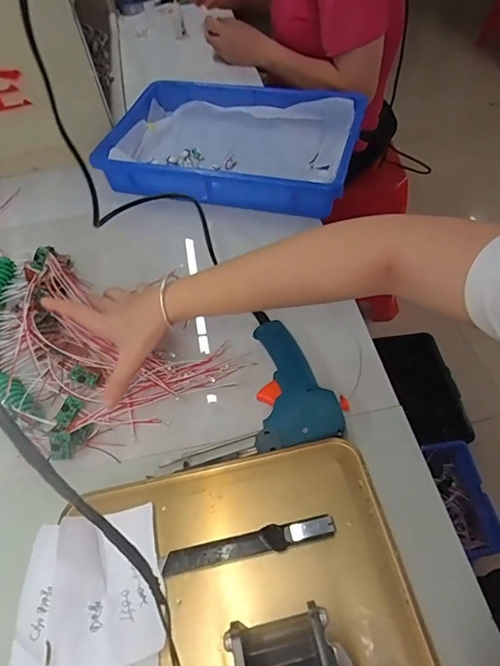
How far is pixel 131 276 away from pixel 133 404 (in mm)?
230

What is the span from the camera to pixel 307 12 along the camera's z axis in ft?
2.586

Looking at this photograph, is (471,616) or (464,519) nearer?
(471,616)

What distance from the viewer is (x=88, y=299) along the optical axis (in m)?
0.525

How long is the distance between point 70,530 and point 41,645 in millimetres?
67

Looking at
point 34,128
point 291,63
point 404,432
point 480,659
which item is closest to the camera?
point 480,659

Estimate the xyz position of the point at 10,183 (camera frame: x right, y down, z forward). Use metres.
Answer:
(-0.386, -0.241, 0.704)

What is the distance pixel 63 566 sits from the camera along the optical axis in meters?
0.303

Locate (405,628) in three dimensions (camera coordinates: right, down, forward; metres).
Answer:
(0.100, 0.190, 0.280)

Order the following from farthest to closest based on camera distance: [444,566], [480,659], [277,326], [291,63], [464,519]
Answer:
1. [464,519]
2. [291,63]
3. [277,326]
4. [444,566]
5. [480,659]

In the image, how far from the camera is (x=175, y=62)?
95.7 cm

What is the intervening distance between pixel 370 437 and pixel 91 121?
0.615 metres

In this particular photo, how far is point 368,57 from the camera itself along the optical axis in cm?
76.5

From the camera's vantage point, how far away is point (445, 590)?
34.6cm

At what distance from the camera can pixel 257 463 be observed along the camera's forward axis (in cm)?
34.6

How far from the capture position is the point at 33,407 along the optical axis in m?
0.445

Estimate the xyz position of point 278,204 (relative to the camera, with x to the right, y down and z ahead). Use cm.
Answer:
(4.0, -17.6, 59.9)

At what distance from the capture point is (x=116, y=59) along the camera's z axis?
916 mm

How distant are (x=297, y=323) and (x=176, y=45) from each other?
0.813m

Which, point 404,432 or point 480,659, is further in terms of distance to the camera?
point 404,432

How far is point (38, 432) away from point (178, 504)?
177 mm

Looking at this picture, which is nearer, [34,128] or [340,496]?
[340,496]

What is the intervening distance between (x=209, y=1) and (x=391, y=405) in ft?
3.353
